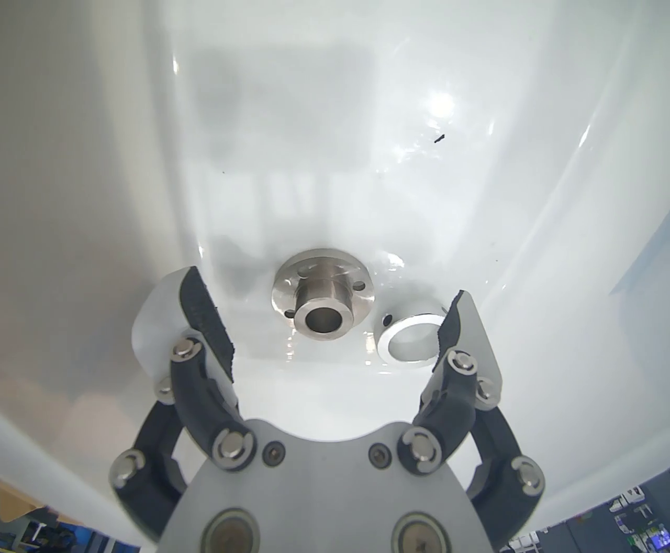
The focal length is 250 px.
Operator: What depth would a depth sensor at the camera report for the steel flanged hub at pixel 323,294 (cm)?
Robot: Approx. 11.8 cm
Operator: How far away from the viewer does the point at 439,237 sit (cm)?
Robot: Approx. 12.7 cm
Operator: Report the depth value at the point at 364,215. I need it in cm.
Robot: Approx. 11.9 cm
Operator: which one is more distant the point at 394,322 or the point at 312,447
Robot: The point at 394,322
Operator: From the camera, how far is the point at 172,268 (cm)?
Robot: Approx. 12.7 cm
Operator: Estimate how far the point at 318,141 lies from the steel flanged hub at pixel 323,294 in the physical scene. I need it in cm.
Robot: Approx. 6.5 cm
